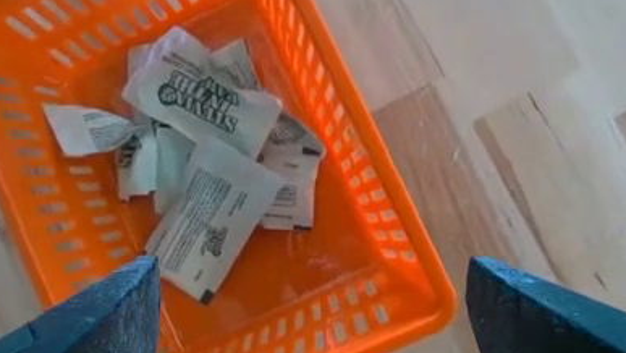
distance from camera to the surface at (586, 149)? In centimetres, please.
Around 20.7 cm.

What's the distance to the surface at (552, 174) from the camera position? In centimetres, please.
Around 20.7 cm.

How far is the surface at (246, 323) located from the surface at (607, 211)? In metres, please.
Around 0.144 m.

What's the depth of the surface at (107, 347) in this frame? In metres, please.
Around 0.076 m.

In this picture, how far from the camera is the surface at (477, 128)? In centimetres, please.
Around 20.9 cm.

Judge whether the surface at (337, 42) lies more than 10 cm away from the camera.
Yes.

